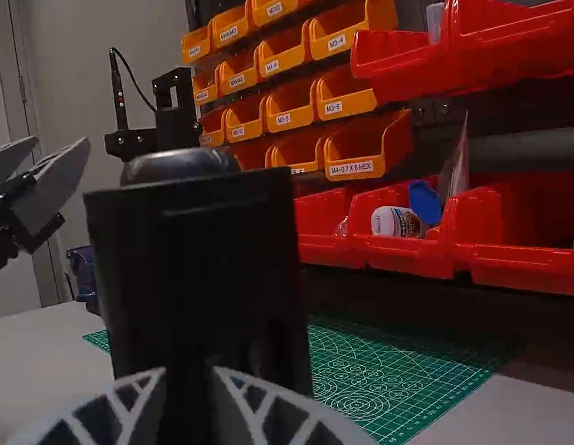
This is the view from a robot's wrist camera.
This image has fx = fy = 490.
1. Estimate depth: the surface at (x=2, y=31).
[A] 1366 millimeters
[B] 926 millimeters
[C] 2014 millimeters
C
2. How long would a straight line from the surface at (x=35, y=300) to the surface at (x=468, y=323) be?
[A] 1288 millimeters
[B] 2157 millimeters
B
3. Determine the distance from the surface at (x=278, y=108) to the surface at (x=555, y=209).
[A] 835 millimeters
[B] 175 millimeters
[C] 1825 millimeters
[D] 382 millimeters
D
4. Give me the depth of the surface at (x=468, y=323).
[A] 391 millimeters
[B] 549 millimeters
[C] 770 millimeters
B
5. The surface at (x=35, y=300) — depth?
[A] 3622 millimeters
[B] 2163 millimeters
B
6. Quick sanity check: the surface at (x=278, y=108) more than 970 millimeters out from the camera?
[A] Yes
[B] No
B
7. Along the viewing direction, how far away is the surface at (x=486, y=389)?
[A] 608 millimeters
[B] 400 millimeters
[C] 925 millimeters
B
